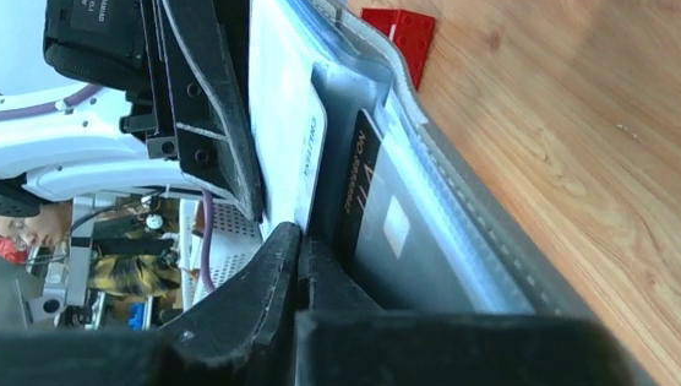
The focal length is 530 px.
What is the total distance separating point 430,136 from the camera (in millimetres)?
98

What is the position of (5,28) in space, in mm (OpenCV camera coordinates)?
(-420, -205, 631)

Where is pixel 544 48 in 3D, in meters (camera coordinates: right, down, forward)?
(0.117, -0.083, 0.302)

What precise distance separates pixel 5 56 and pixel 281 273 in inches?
28.10

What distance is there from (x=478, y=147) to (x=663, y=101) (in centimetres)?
13.4

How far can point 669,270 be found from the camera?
218 mm

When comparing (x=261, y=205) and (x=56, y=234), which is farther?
(x=56, y=234)

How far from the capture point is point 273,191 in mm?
165

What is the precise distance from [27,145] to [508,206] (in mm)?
365

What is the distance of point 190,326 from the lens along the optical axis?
80mm

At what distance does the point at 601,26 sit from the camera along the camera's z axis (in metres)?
0.264

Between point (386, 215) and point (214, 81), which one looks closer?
point (386, 215)

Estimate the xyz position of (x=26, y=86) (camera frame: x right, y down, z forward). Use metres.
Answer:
(-0.419, -0.142, 0.677)

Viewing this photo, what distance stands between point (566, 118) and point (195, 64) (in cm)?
19.4

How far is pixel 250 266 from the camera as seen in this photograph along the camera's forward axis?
0.112m

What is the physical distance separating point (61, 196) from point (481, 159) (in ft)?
1.284

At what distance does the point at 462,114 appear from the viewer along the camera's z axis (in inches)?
14.83

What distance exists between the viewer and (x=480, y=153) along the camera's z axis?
1.149 feet

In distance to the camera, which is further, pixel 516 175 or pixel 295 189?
pixel 516 175

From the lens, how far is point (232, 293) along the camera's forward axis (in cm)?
9.6

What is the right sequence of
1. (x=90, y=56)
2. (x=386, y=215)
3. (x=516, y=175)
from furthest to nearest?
(x=516, y=175)
(x=90, y=56)
(x=386, y=215)

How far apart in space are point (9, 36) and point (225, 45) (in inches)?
23.17

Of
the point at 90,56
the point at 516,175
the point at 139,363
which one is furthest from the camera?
the point at 516,175
